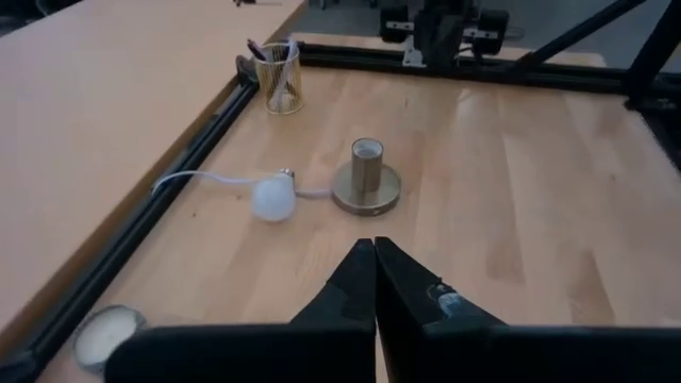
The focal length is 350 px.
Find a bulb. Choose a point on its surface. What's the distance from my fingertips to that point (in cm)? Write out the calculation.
Where the fingertips would meet: at (375, 254), depth ≈ 11.0 cm
Bulb: at (272, 198), depth ≈ 43.7 cm
Forward = object depth − fingertip depth = 43.7 − 11.0 = 32.7 cm
Right of the fingertips ≈ -9.9 cm
Down from the fingertips ≈ -1.4 cm
Distance = √(forward² + right² + down²) = √(32.7² + (-9.9)² + (-1.4)²) = 34.2 cm
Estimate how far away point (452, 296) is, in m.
0.069
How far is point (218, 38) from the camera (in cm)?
87.4
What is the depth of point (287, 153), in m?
0.575
